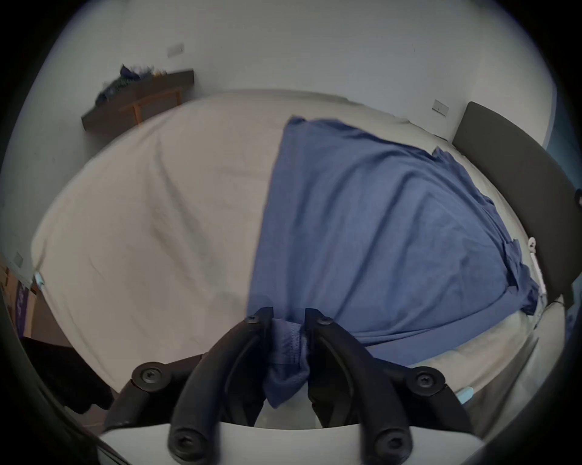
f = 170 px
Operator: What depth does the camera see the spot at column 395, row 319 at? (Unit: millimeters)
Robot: 134 mm
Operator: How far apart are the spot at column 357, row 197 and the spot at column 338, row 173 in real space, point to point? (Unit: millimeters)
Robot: 50 mm
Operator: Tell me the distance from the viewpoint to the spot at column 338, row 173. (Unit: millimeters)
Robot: 233 mm
